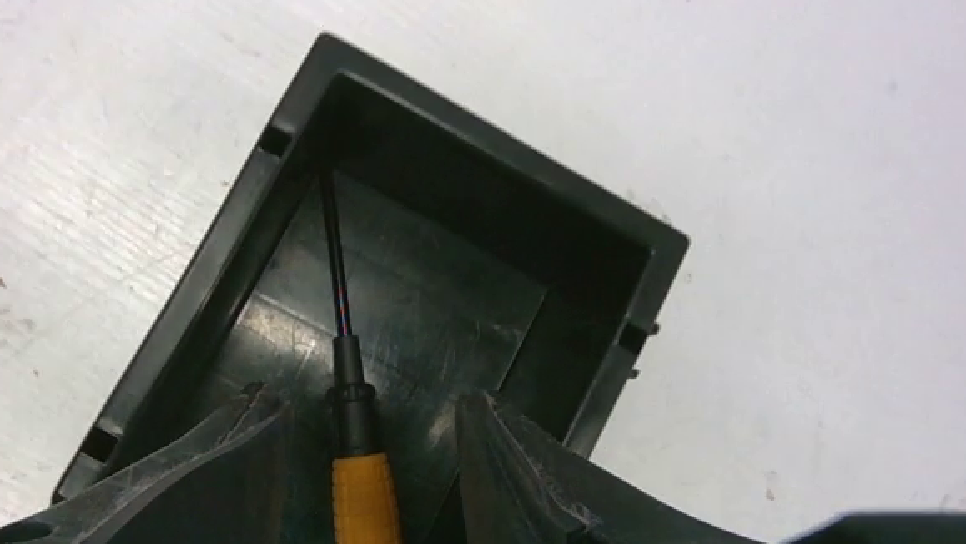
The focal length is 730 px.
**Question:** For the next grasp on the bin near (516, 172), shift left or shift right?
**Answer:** Right.

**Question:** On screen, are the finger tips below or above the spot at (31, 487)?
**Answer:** Above.

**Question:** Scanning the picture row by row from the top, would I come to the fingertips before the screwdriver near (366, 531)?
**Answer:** Yes.

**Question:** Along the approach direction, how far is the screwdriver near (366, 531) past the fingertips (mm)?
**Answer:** 15 millimetres.

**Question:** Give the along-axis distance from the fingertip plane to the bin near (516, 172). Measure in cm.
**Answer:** 7.9 centimetres.

